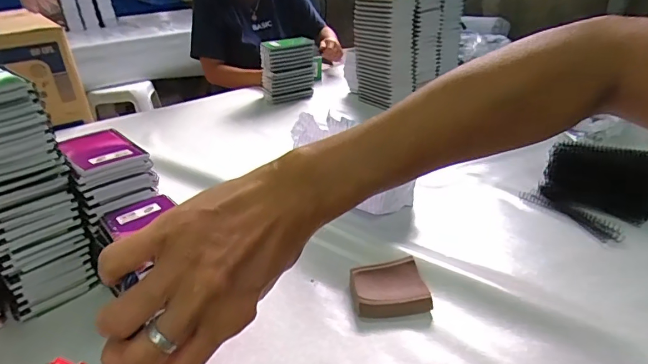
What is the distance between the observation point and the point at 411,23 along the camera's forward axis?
1.17 meters

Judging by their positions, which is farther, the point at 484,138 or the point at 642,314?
the point at 642,314

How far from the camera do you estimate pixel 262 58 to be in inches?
53.29

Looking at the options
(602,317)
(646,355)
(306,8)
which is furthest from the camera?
(306,8)

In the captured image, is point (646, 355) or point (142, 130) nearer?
point (646, 355)

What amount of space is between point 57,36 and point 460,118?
1.23m

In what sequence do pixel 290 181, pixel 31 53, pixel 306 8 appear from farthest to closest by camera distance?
pixel 306 8, pixel 31 53, pixel 290 181

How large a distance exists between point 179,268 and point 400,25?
3.496ft

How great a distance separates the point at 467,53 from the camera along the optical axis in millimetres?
1402

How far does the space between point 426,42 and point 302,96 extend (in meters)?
0.40

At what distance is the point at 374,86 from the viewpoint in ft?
4.13

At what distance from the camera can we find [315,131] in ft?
2.51

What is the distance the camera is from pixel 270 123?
1.20 m

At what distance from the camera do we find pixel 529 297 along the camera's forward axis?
0.54 metres

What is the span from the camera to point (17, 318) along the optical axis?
0.56 m

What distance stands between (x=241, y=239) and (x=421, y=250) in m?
0.44

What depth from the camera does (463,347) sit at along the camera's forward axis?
484 mm

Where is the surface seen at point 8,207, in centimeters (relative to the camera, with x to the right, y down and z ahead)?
(-37.0, 2.9, 51.4)

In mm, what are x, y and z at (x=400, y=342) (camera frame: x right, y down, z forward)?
(86, 180, 493)

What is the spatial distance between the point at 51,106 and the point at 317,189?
1.24 m

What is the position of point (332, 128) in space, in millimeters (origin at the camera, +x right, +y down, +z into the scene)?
(15, -89, 732)

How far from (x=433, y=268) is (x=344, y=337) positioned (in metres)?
0.16
